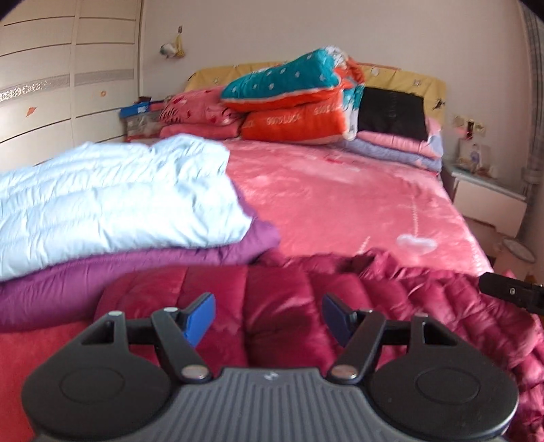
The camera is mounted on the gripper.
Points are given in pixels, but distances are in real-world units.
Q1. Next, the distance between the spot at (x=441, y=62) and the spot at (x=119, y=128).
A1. 103.5 inches

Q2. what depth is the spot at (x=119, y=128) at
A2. 75.0 inches

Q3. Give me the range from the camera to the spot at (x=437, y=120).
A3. 42.8 inches

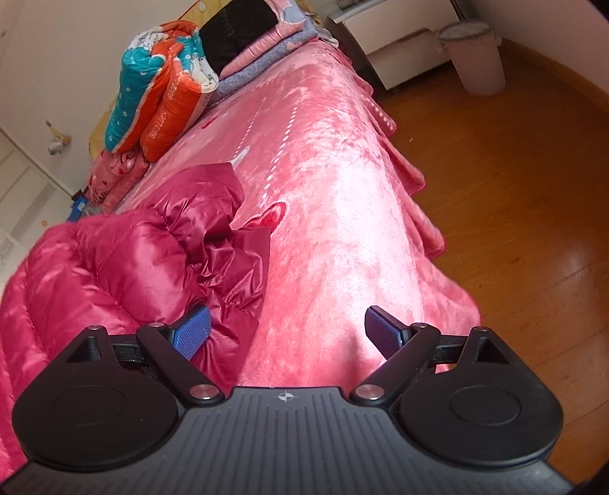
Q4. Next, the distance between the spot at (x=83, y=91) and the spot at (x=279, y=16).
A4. 58.2 inches

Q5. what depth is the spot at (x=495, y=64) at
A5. 28.9 inches

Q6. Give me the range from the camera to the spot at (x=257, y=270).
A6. 10.0 inches

